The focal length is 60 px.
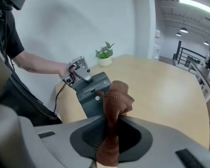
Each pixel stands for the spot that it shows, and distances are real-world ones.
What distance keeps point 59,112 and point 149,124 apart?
38.1cm

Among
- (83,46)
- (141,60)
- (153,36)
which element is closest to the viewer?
(83,46)

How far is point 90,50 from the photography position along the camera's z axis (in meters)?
0.588

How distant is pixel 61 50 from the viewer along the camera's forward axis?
0.436 metres

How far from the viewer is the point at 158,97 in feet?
0.776

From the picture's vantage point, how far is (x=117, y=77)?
1.356 ft

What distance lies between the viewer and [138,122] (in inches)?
2.63

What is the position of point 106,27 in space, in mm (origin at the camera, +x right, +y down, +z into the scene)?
(-1, -640, 559)

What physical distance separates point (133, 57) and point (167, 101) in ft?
2.264

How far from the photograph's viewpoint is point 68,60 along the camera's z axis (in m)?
0.504

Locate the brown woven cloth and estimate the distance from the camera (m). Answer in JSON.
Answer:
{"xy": [116, 96], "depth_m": 0.100}

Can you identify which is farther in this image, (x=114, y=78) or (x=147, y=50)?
(x=147, y=50)

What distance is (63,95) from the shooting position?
0.375m

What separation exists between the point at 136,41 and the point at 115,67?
39.02 inches

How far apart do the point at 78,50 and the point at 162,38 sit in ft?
15.811

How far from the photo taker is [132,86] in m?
0.328

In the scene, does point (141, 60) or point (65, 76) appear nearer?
point (65, 76)

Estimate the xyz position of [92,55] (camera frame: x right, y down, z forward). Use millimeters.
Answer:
(-137, -294, 621)
